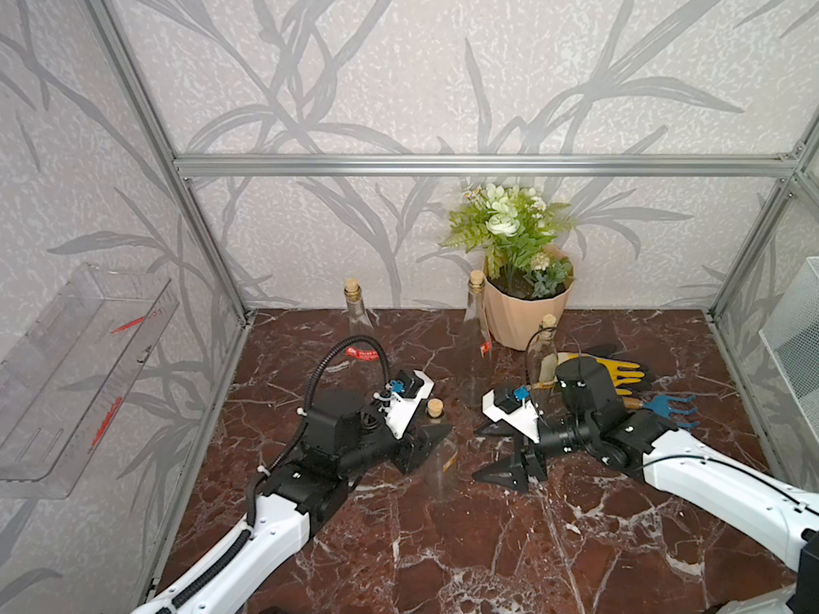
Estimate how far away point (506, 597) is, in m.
0.819
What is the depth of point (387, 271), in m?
1.187
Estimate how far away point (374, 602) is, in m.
0.812
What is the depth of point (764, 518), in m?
0.473
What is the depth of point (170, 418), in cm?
99.2
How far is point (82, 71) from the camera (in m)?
0.758
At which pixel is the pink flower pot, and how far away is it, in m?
(514, 322), 1.057 m
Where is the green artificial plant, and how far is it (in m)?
(517, 230), 0.964 m
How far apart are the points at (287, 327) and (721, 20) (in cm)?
104.1
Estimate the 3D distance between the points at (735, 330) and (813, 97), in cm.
52.0
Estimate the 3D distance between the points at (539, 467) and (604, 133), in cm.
64.7
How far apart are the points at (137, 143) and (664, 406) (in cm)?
112.2
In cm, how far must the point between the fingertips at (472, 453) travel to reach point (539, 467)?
11.1
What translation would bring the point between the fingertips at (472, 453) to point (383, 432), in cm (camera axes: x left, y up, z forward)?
12.4, 4.1, -5.9
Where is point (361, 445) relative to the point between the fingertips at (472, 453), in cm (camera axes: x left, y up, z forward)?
14.9, 2.7, -8.1
